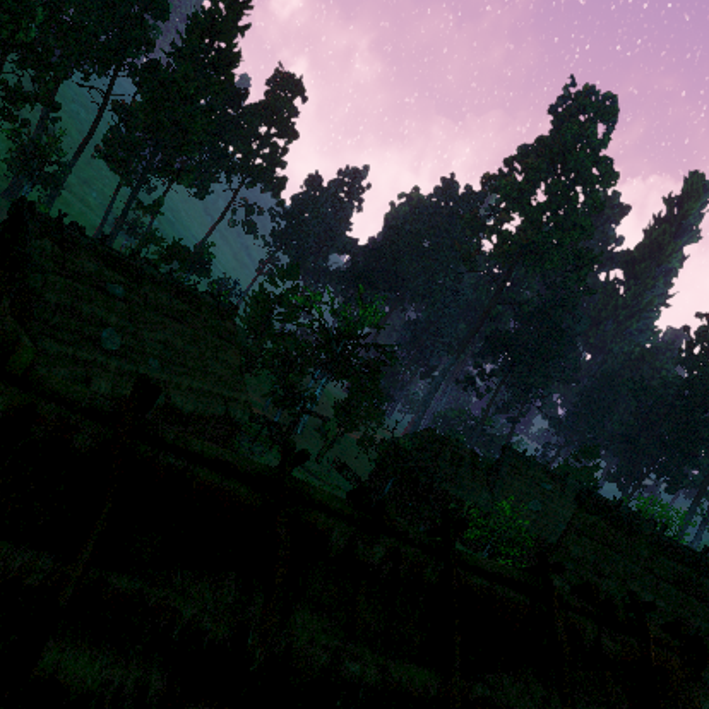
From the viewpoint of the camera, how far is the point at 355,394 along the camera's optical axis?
5253 cm

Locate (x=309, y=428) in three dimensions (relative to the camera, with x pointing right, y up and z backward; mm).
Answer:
(-4744, -7570, -54835)

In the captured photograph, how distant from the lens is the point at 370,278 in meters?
73.1

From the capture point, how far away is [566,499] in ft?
144

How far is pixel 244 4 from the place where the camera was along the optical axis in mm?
57498

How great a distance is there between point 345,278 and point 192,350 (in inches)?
2164

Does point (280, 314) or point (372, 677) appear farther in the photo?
point (280, 314)

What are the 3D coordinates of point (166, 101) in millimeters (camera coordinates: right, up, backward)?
(-18951, 25229, -54609)

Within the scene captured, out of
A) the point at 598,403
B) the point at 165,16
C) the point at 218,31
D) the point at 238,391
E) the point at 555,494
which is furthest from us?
the point at 598,403

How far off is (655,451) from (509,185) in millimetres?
42673

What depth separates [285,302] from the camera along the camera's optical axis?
182ft

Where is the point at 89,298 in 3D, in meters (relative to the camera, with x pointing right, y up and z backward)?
(-10.05, 2.08, -20.21)

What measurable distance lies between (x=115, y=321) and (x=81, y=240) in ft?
10.9

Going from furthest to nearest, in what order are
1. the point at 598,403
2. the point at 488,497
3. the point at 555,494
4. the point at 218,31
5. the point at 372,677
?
the point at 598,403 → the point at 218,31 → the point at 555,494 → the point at 488,497 → the point at 372,677

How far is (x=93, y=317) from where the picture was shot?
20198 millimetres

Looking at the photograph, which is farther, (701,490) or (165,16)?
(701,490)

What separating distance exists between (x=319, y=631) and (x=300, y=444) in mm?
40389

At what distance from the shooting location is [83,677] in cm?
386

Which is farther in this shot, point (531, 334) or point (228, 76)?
point (531, 334)

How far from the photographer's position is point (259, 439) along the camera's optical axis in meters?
36.9

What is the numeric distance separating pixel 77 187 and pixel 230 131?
86.7 feet

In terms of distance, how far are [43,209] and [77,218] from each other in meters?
23.5

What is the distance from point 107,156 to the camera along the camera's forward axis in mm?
55723
